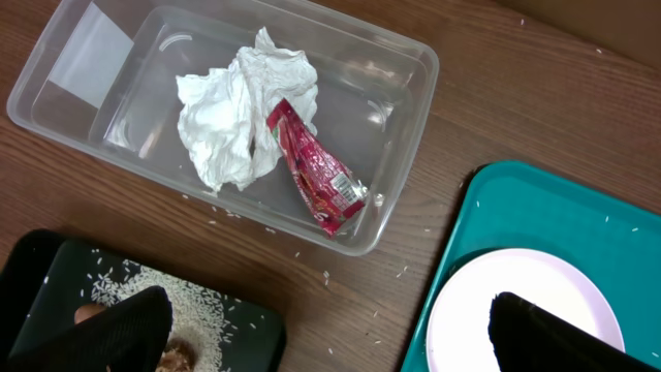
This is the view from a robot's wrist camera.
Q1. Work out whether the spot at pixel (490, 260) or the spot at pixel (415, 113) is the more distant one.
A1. The spot at pixel (490, 260).

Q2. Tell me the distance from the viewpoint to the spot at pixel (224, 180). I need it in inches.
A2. About 13.4 inches.

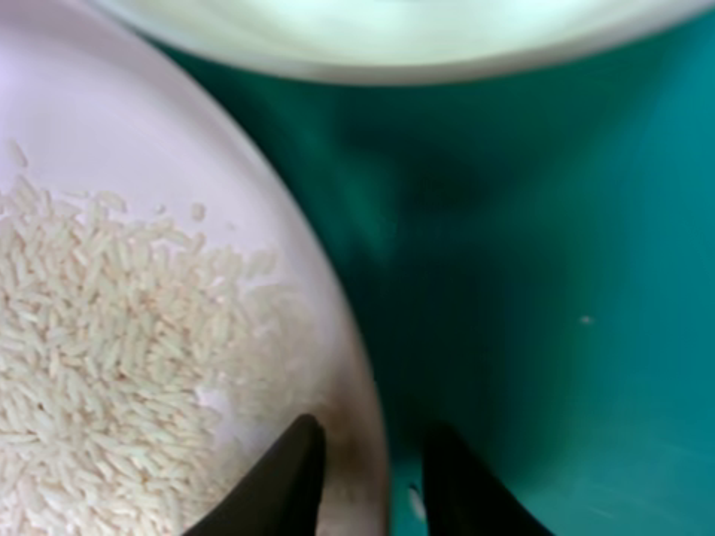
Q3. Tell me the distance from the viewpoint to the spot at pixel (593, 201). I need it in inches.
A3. About 3.5 inches.

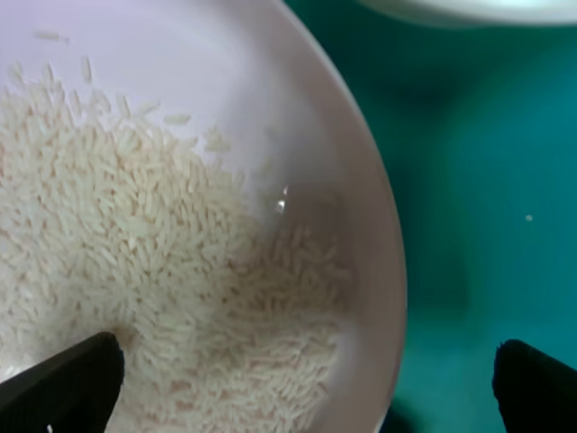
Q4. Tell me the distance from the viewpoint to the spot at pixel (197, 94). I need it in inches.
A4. About 4.1 inches.

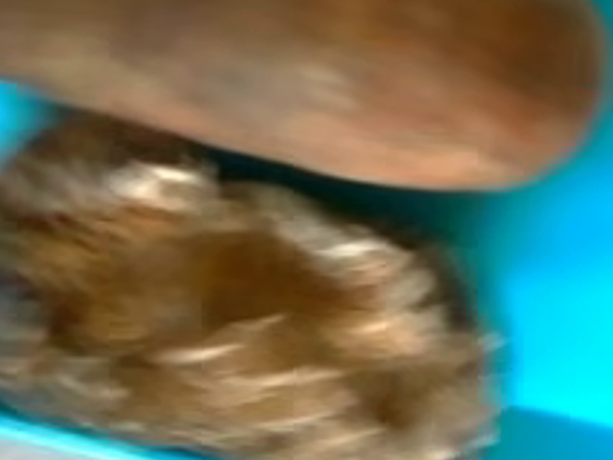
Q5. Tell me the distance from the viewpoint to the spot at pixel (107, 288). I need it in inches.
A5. About 4.4 inches.

